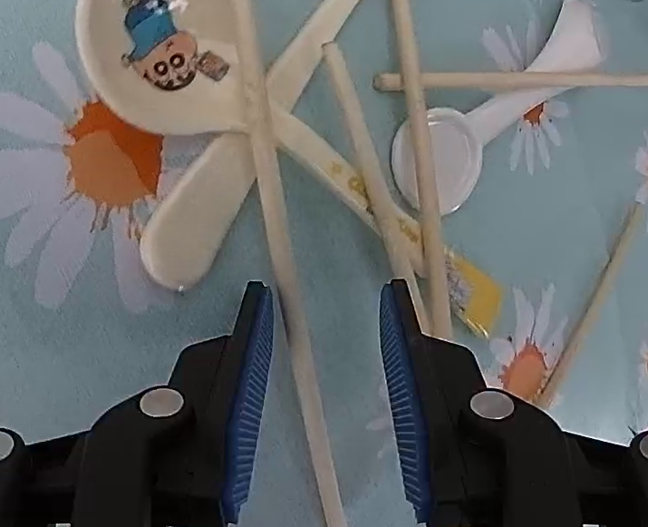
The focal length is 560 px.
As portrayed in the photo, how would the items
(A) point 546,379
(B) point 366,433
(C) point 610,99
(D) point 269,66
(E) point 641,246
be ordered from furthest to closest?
(E) point 641,246 → (C) point 610,99 → (A) point 546,379 → (B) point 366,433 → (D) point 269,66

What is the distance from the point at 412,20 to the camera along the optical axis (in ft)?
0.506

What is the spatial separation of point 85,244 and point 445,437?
0.078 m

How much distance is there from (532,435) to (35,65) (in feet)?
0.367

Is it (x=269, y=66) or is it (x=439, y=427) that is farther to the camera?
(x=269, y=66)

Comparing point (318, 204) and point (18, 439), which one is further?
point (318, 204)

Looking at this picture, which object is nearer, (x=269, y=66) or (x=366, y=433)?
(x=269, y=66)

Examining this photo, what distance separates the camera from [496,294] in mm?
176

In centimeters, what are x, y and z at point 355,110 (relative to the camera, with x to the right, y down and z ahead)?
(0.8, -3.8, 13.6)

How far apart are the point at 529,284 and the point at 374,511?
9.6cm

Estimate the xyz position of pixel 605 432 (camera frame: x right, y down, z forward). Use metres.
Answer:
(0.136, 0.089, 0.244)

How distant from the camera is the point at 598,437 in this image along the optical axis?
0.789 ft

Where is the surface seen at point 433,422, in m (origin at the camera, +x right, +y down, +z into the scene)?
(0.017, 0.025, 0.083)

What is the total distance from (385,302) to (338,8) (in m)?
0.075

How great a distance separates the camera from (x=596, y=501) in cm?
7.2

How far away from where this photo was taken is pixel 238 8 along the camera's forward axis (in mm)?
113

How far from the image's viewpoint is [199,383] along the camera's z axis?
0.297ft

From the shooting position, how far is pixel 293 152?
127mm

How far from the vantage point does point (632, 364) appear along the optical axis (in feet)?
0.837

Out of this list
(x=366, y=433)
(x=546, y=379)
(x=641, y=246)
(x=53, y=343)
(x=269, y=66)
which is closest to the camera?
(x=53, y=343)

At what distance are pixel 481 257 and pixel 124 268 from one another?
11.3 centimetres

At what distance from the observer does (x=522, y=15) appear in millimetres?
186

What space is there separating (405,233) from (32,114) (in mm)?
95
